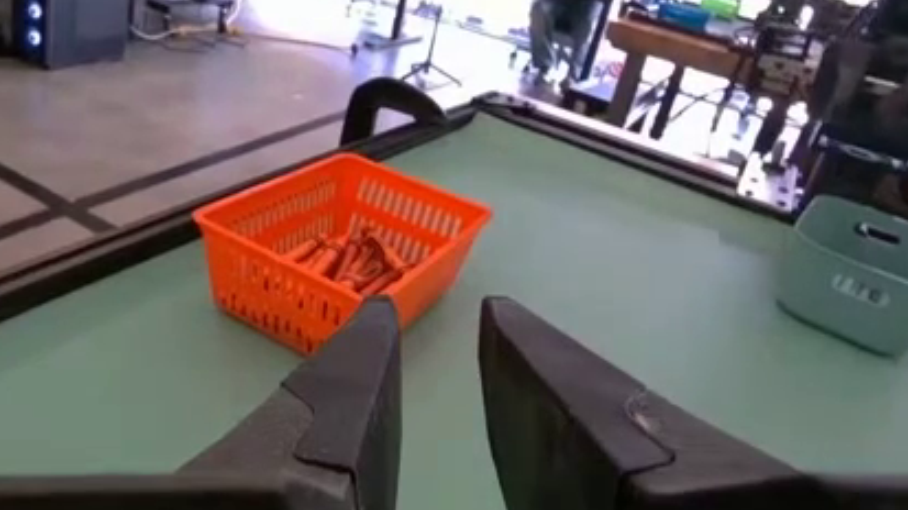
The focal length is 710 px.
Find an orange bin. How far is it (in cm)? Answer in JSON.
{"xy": [280, 282], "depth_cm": 37.8}
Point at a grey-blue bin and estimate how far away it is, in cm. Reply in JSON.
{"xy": [862, 273], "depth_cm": 50.7}
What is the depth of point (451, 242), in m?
0.430
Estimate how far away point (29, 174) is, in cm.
204.5
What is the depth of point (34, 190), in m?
1.971
